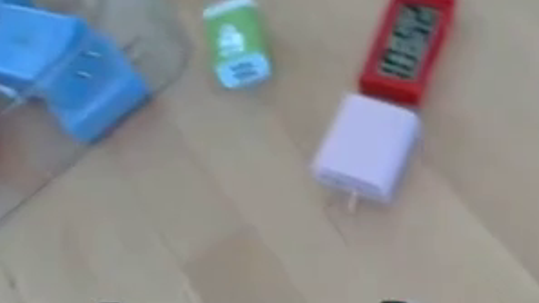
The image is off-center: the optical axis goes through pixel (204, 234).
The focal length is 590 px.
Operator: so where's the red rectangular digital clock relative to the camera? x, y, z please, in m, axes x forward, y left, z up.
Robot: [0.323, -0.120, 0.118]
